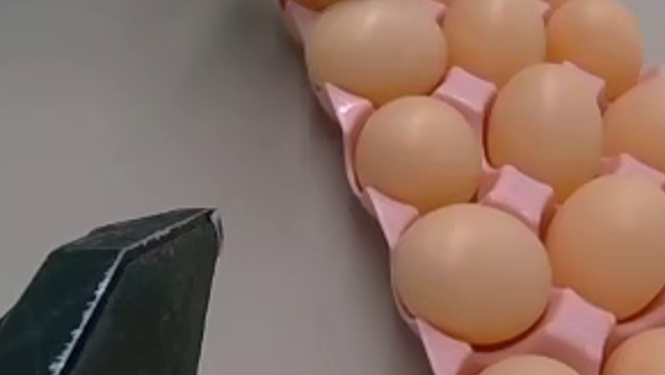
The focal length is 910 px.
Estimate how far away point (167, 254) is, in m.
0.09
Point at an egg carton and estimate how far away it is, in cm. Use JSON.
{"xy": [577, 332], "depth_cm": 25.0}
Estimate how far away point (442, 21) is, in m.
0.33
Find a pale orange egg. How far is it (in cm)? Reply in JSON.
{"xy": [494, 21], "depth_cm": 31.8}
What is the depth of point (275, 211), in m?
0.29
